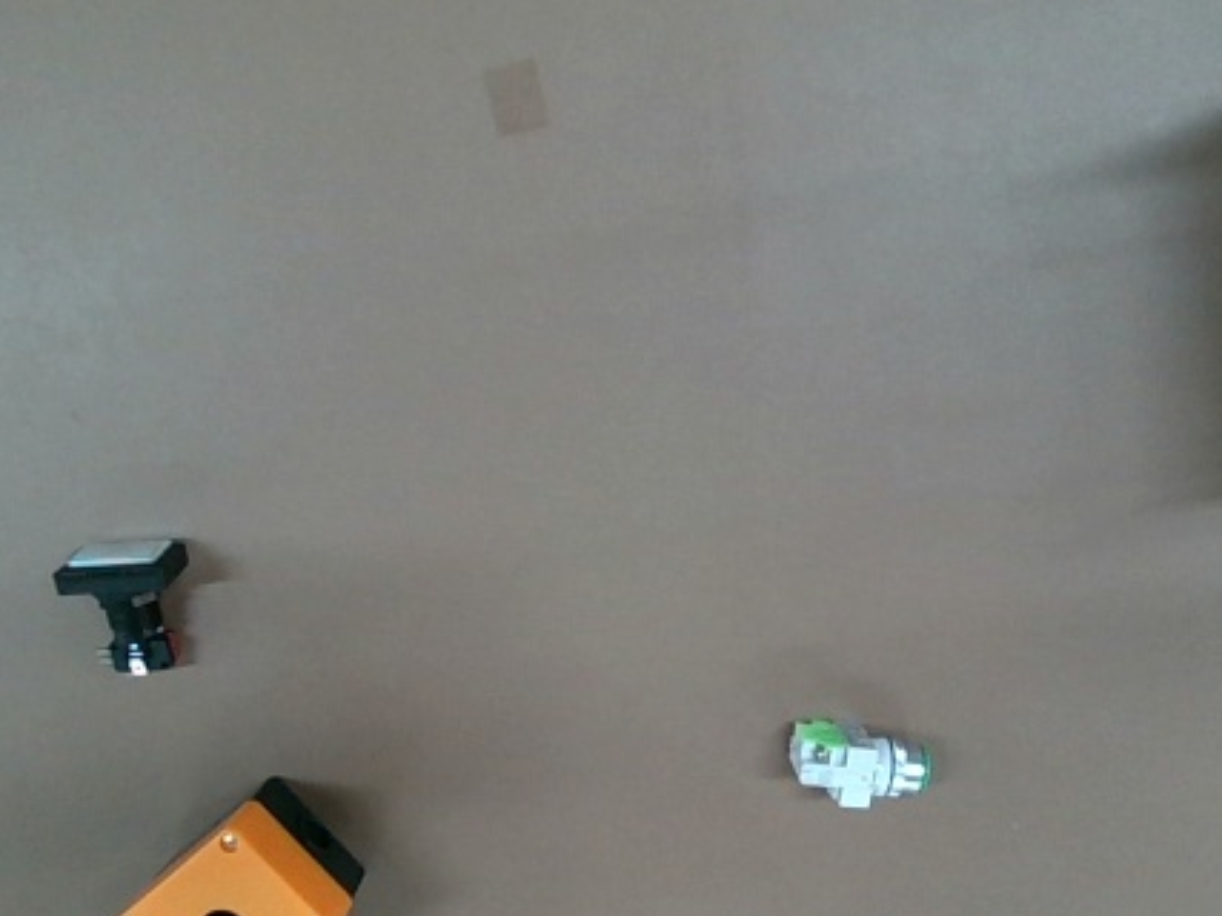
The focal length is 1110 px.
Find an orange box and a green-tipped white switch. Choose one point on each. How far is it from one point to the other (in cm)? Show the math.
Orange box: at (236, 905), depth ≈ 49.8 cm
Green-tipped white switch: at (854, 762), depth ≈ 51.7 cm
Difference across the image ≈ 28.9 cm
Depth difference = 51.7 - 49.8 = 1.9 cm
Distance = √(difference across the image² + depth difference²) = √(28.9² + 1.9²) = 29.0 cm
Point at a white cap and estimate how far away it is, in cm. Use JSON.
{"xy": [124, 553], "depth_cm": 50.9}
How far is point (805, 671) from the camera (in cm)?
54.5
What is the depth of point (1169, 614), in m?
0.540
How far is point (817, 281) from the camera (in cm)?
50.7
